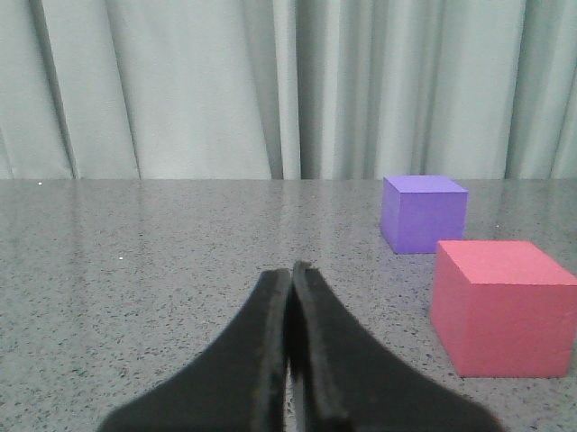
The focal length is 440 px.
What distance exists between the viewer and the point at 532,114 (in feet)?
2.16

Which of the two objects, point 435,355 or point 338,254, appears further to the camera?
point 338,254

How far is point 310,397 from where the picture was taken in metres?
0.07

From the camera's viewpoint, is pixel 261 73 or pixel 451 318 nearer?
pixel 451 318

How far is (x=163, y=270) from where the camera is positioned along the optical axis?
38.0cm

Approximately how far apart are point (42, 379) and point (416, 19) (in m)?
0.60

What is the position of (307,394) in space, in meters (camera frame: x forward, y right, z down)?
(0.076, 0.003, 0.034)

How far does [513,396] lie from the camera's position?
0.782ft

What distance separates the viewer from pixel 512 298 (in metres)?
0.24

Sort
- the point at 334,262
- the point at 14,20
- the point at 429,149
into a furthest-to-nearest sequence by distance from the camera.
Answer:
the point at 429,149, the point at 14,20, the point at 334,262

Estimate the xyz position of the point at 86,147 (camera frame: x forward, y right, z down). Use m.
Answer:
(0.650, -0.297, -0.071)

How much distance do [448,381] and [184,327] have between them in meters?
0.17

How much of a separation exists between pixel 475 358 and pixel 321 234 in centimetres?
22.7

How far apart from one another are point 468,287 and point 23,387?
0.25m

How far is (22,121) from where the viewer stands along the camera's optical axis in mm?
639

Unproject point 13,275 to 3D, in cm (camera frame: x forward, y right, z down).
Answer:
(37.3, -23.1, 6.7)

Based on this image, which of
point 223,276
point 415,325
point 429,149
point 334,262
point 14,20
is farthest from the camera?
point 429,149

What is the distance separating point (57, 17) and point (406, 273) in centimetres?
54.7

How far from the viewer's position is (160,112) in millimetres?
648

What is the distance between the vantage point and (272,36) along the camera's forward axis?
2.089 ft

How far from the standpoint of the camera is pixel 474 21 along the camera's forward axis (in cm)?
61.9

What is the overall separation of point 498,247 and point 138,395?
0.23 metres

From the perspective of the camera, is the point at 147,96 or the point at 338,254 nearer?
the point at 338,254
